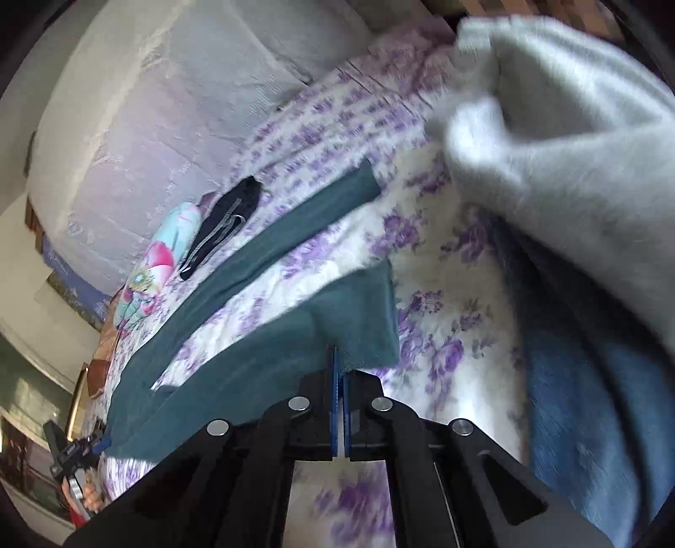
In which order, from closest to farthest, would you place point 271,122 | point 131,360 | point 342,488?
point 342,488
point 131,360
point 271,122

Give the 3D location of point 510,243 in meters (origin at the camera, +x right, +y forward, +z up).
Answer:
(0.094, 0.119, 0.024)

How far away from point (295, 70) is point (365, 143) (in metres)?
0.399

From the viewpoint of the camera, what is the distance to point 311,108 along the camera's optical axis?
53.7cm

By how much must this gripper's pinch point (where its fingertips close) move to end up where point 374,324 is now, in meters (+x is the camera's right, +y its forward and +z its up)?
(0.020, 0.025, 0.015)

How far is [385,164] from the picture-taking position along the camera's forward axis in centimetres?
28.5

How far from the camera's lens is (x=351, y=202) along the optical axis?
0.270m

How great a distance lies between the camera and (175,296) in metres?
0.543

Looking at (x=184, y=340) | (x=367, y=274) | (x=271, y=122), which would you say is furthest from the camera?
(x=271, y=122)

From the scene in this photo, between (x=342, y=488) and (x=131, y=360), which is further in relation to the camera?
(x=131, y=360)

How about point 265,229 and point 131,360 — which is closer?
point 265,229

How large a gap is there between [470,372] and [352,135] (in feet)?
1.558

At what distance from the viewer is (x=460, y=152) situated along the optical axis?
10.2 cm

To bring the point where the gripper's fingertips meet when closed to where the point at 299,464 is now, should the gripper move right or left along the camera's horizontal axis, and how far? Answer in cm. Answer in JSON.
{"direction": "left", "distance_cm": 2.3}

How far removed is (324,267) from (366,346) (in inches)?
3.96

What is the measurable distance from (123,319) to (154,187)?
0.502 metres

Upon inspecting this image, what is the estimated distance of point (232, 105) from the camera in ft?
1.857

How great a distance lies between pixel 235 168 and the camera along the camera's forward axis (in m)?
0.681

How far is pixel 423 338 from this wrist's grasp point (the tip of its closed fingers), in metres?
0.045

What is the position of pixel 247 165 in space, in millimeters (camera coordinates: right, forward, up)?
(-254, 636, 339)

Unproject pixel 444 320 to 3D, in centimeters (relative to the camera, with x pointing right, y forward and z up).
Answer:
(5.6, 12.9, -1.7)

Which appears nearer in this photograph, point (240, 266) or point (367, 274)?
point (367, 274)

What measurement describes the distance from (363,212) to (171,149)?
83.6cm

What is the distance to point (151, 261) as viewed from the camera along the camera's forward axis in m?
0.623

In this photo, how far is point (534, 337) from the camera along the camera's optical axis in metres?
0.088

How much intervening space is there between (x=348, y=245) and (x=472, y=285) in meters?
0.121

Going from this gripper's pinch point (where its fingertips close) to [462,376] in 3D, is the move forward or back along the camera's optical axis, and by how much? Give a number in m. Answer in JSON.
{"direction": "back", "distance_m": 0.025}
